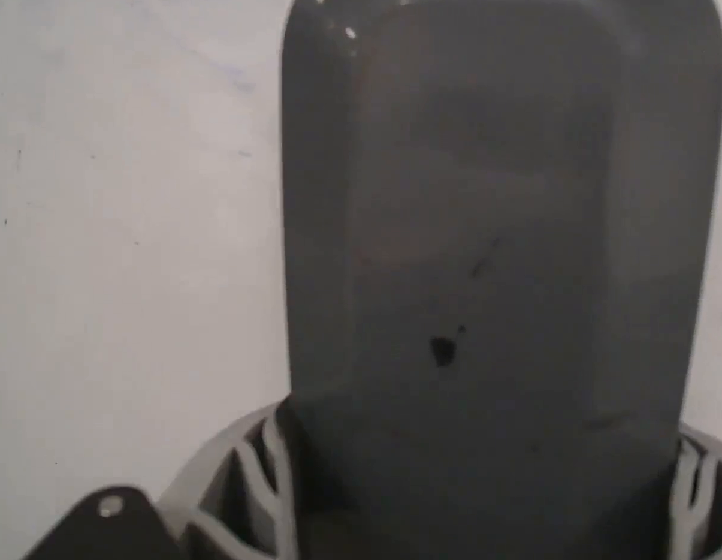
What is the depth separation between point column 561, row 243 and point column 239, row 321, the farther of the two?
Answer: 2.5 inches
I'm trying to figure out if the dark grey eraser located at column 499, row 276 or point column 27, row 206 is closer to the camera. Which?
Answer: the dark grey eraser located at column 499, row 276
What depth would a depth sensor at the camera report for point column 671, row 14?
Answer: 2.3 inches
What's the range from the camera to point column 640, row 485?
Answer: 3.2 inches
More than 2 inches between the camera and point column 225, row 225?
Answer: yes
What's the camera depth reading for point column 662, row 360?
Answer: 2.9 inches
